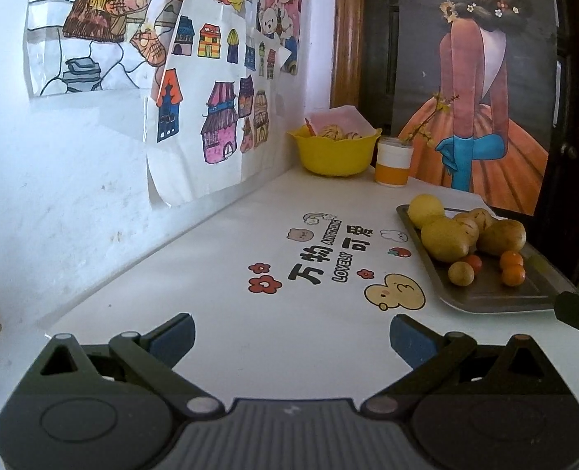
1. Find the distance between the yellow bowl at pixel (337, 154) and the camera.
Roughly 24.4 inches.
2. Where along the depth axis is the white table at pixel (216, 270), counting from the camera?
I'd estimate 11.5 inches.
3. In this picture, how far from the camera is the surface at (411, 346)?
That's 4.4 inches.
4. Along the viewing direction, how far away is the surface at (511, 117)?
Its depth is about 29.9 inches.
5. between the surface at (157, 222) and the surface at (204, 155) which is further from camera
The surface at (204, 155), I'd say.
